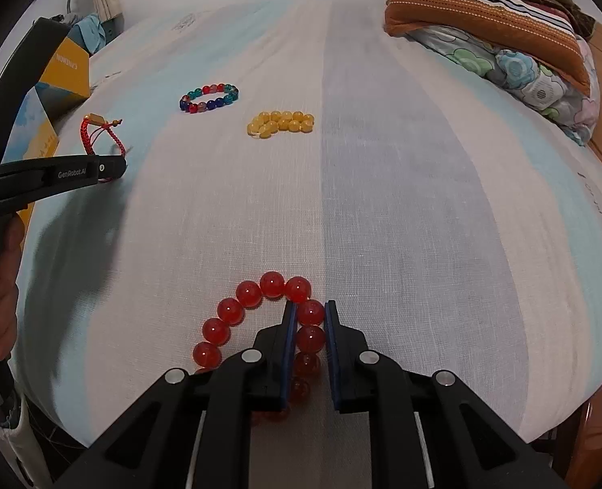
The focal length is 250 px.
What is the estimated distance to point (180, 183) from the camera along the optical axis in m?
0.162

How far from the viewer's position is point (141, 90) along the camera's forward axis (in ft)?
0.858

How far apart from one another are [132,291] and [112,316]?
0.022 metres

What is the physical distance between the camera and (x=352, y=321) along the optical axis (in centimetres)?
12.3

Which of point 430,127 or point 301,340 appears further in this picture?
point 430,127

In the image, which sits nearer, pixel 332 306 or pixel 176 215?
pixel 332 306

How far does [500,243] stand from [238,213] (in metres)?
0.196

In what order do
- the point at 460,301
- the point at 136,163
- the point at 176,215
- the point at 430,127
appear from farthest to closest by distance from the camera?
the point at 430,127, the point at 136,163, the point at 176,215, the point at 460,301

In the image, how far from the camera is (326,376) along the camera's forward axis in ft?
0.352

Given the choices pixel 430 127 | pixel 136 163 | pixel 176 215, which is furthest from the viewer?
pixel 430 127

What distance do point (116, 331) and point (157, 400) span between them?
0.094 meters

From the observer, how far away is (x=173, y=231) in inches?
5.66

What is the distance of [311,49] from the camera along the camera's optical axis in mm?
350

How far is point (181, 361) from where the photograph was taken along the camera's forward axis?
0.109 m

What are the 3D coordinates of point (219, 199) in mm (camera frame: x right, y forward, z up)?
(-54, 156, 30)

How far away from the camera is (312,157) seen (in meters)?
0.177

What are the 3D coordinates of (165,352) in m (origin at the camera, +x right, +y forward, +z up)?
(-0.073, 0.110, -0.057)

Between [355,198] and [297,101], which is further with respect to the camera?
[297,101]

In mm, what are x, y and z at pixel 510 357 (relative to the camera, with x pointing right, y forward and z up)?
(136, 107, -74)

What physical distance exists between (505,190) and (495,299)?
0.125 meters

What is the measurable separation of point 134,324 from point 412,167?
22.5 cm

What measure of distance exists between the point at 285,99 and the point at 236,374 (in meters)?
0.244

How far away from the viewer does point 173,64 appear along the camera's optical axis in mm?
324
